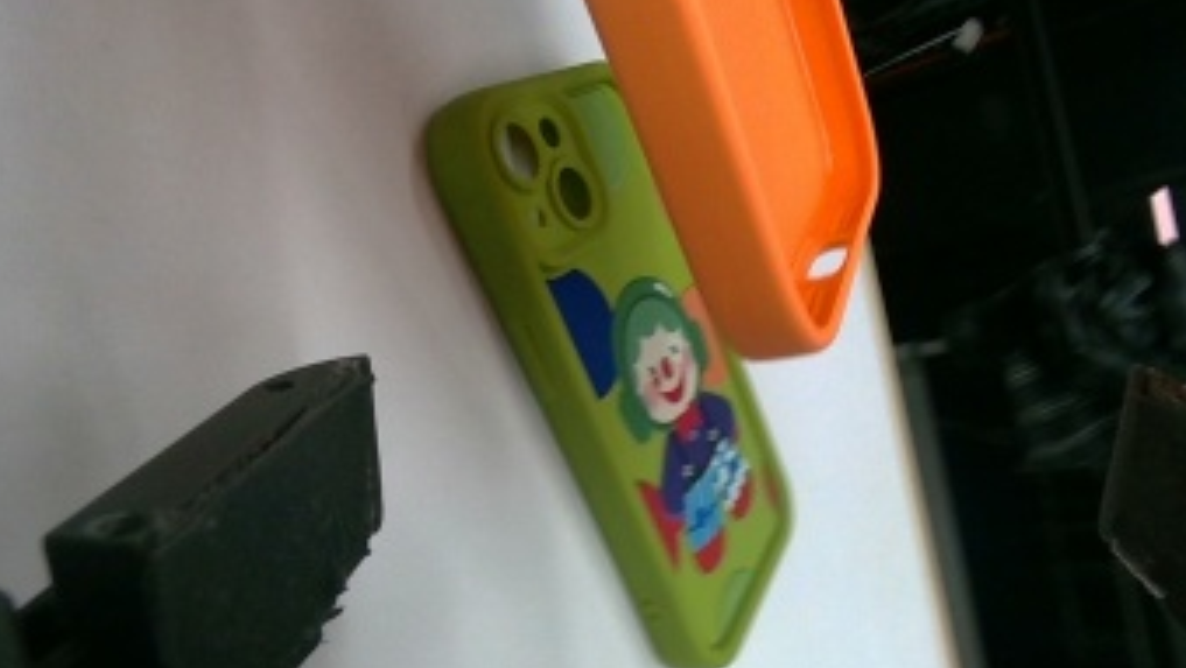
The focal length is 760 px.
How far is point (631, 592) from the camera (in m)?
0.181
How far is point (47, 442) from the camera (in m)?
0.091
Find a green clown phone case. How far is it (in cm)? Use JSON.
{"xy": [544, 183], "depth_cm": 16.4}
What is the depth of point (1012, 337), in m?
1.025
